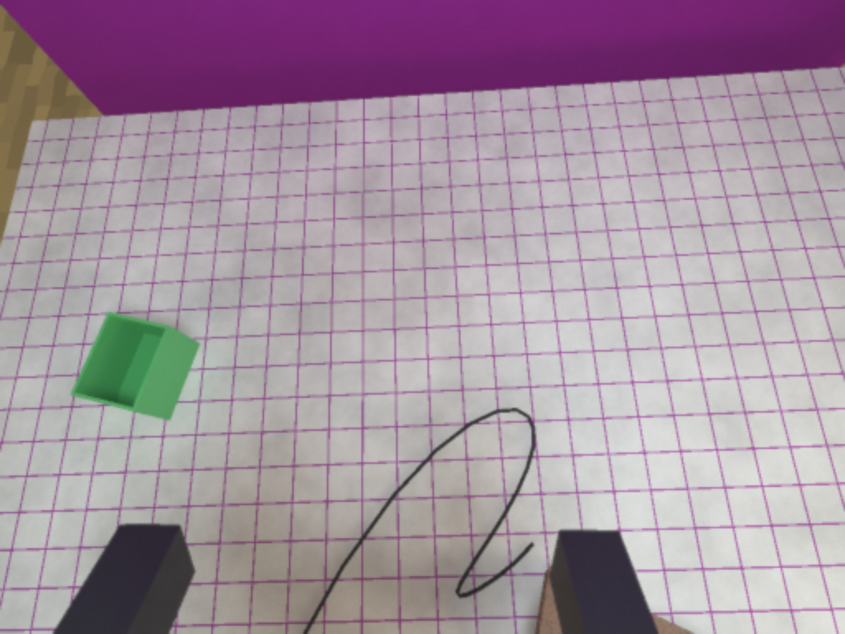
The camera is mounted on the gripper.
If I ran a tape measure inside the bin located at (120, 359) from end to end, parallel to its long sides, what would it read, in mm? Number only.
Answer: 64
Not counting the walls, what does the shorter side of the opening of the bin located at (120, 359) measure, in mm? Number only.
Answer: 49
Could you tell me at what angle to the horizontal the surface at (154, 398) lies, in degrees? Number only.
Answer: 90
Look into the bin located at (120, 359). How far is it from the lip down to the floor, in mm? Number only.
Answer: 48
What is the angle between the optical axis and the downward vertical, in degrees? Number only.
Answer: 19
